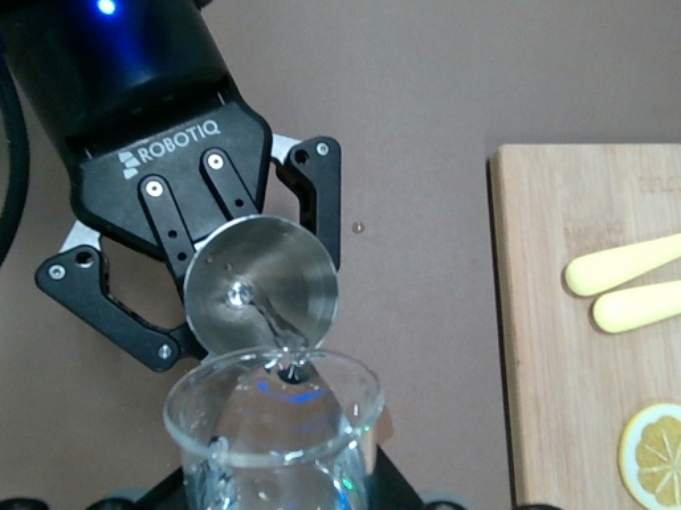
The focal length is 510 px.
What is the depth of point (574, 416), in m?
0.276
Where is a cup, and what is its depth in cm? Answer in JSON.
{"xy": [270, 427], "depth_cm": 14.2}
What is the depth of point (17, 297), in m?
0.284
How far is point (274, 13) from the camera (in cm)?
32.1
